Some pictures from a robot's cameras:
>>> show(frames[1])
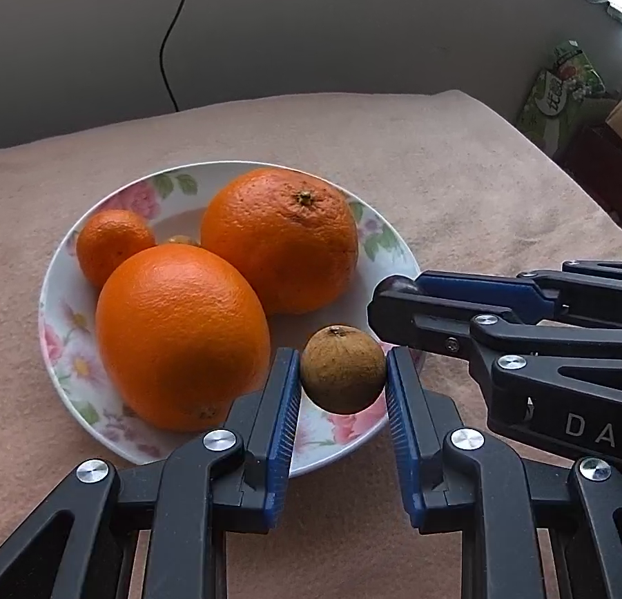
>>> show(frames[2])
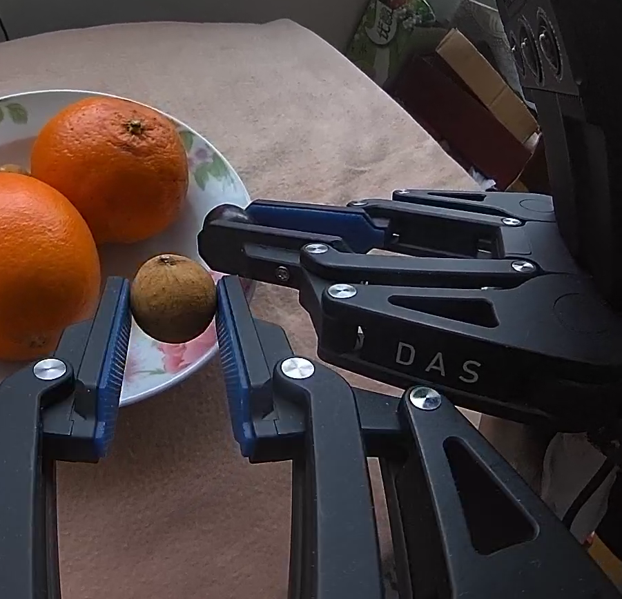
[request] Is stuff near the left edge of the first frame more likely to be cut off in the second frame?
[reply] yes
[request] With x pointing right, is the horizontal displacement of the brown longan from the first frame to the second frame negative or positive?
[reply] negative
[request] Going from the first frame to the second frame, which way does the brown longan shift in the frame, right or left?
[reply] left
